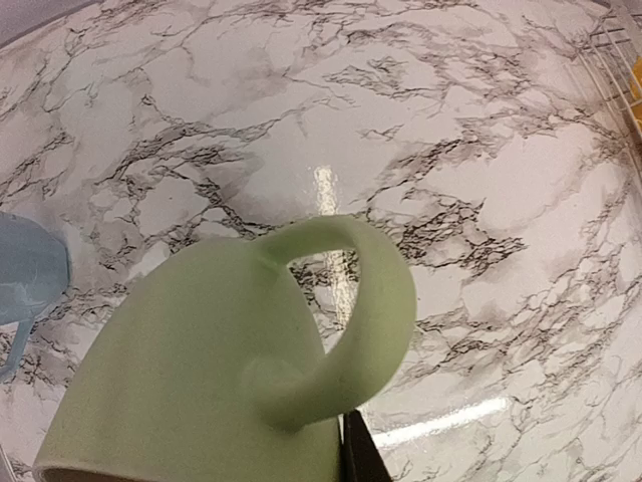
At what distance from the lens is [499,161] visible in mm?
259

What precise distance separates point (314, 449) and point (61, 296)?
267mm

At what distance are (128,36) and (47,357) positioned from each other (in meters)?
0.299

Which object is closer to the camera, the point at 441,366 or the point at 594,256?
the point at 441,366

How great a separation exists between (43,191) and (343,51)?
288 mm

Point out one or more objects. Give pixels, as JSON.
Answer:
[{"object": "pale-green mug", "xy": [222, 372]}]

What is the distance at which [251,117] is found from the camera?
242 mm

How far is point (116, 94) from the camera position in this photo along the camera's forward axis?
0.764ft

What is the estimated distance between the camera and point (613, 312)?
0.868 ft

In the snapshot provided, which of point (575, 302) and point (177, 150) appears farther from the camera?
point (575, 302)

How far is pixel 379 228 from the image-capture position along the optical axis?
24.7cm

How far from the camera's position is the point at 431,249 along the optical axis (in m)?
0.248

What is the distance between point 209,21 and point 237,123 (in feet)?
0.369

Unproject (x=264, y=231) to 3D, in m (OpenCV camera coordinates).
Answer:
(-0.045, -0.011, 0.238)

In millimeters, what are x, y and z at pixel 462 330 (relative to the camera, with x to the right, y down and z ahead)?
(107, 66, 247)

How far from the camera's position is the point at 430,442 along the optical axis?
0.787 feet

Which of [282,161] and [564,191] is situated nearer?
[282,161]

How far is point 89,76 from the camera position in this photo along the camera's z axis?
23.1 centimetres
